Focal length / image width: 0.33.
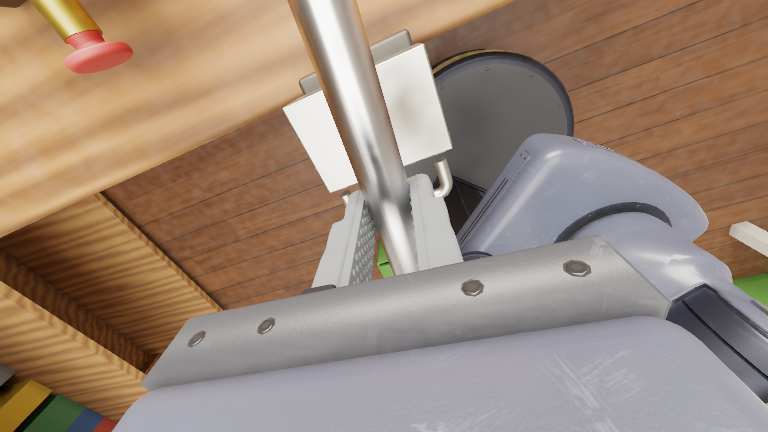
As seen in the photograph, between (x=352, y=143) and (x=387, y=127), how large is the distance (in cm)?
1.6

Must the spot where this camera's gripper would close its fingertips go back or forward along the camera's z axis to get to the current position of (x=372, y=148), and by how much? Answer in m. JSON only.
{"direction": "back", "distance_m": 0.038}

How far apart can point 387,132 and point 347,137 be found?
0.67 inches

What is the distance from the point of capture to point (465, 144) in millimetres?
894

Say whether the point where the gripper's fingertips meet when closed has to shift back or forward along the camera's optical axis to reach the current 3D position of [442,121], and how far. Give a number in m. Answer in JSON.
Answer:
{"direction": "forward", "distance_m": 0.087}

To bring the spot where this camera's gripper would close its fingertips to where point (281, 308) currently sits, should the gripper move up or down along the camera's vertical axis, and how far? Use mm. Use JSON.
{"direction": "down", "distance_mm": 34}

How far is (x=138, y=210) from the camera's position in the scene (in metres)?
1.37

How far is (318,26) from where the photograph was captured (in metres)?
0.10

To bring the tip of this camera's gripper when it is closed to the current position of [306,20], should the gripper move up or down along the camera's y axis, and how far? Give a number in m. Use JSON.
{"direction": "up", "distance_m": 0.057}

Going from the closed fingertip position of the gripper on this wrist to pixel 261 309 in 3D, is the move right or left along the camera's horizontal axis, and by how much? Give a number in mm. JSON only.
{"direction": "left", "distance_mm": 38}

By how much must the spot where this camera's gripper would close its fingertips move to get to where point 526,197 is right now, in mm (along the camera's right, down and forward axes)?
(183, -14, 210)

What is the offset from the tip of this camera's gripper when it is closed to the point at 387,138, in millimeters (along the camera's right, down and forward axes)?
(-3, -23, -37)

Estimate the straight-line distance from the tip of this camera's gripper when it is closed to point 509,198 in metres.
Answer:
0.28

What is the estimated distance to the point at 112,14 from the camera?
29.9cm

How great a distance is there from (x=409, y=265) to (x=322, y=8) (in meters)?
0.12

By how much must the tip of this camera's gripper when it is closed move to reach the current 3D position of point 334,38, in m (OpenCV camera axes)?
(-0.022, -0.052, -0.059)

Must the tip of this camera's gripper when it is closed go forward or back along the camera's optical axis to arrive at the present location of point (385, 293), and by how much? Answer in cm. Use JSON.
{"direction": "back", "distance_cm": 9.0}

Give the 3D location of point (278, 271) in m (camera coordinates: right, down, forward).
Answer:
(-0.596, 0.313, 1.565)

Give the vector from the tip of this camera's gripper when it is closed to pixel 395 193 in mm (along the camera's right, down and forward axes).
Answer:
(1, 0, -26)

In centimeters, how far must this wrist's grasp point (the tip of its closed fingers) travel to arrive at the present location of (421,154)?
11.8
